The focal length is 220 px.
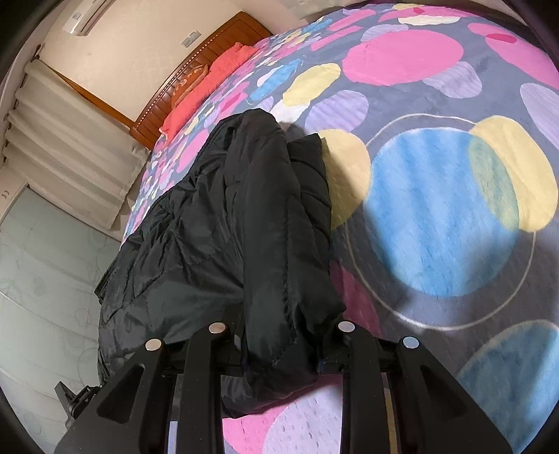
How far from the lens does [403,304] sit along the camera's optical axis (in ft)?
0.296

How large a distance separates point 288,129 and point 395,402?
0.248m

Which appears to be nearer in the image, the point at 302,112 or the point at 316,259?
the point at 316,259

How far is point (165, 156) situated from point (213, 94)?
0.425 metres

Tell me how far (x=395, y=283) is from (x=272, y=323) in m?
0.065

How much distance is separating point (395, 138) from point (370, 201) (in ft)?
0.182

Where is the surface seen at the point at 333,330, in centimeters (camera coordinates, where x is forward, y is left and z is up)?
(7.5, -1.9, -3.7)

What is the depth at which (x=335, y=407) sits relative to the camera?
84 mm

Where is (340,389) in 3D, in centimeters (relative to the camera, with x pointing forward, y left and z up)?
(8.8, -3.0, -8.1)

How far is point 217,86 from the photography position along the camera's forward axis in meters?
1.006

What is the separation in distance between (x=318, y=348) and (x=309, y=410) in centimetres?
5.9

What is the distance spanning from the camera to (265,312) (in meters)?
0.080

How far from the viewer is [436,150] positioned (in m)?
0.105

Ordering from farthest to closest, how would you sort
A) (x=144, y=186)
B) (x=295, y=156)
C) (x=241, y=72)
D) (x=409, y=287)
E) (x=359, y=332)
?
(x=144, y=186) → (x=241, y=72) → (x=295, y=156) → (x=409, y=287) → (x=359, y=332)

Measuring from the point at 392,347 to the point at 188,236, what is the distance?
0.174m

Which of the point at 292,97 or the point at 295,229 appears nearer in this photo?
the point at 295,229

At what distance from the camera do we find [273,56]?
53.7 cm

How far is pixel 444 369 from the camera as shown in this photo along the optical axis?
0.046 meters

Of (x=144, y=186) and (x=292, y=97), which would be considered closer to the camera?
(x=292, y=97)

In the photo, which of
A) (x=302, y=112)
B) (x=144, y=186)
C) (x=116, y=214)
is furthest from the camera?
(x=116, y=214)

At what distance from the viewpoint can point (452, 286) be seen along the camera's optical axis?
7.7 cm

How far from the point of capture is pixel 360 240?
121 millimetres

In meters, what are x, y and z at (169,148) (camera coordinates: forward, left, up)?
(1.003, 0.628, 0.477)
